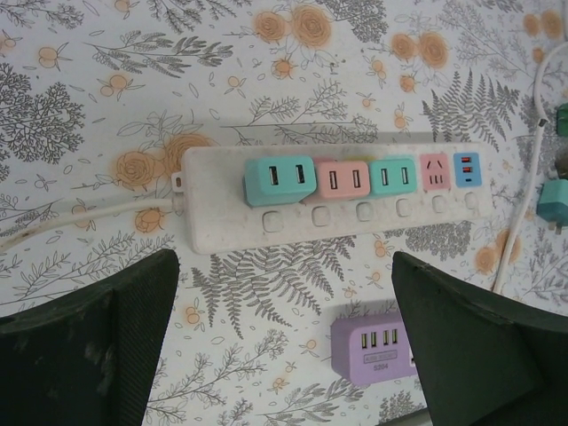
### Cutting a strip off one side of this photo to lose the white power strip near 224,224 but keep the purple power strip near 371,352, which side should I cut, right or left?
Left.

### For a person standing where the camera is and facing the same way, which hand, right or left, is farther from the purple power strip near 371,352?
Left.

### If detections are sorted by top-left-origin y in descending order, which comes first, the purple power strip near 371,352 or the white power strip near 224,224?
The purple power strip.

